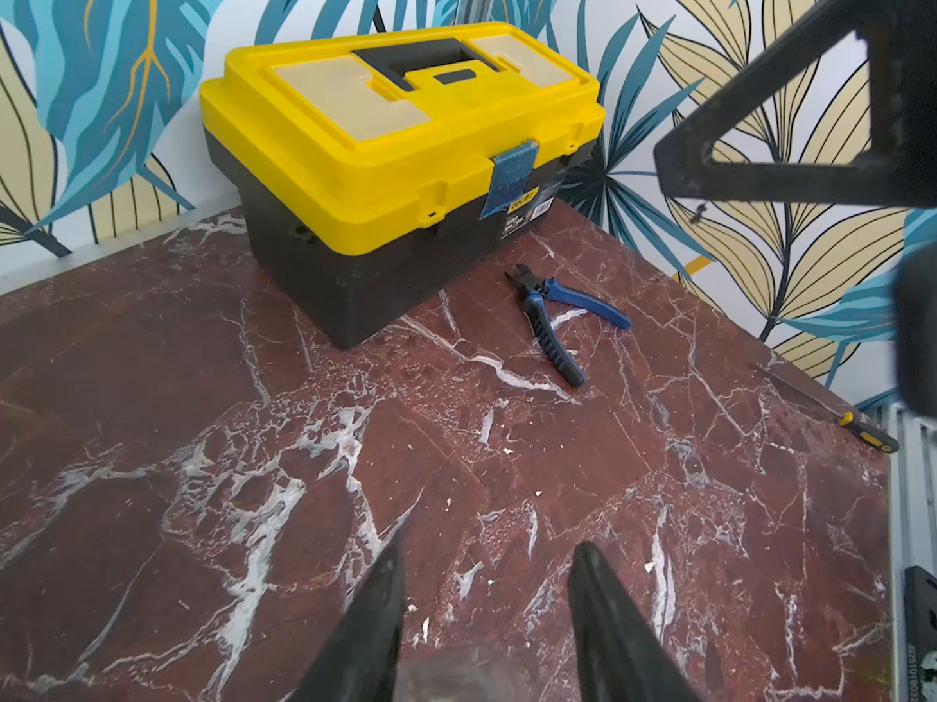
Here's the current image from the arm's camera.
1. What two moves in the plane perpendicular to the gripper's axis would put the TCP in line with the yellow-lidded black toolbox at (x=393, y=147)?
Left: 62 millimetres, up: 53 millimetres
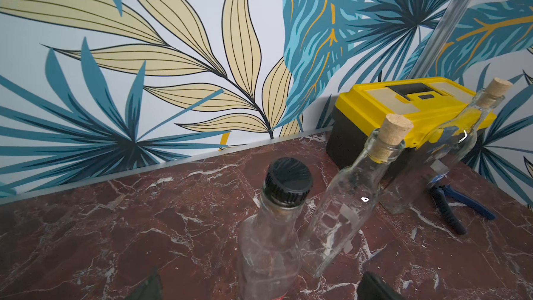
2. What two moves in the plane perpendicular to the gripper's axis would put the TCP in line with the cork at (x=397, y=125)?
Right: 115 millimetres, up: 41 millimetres
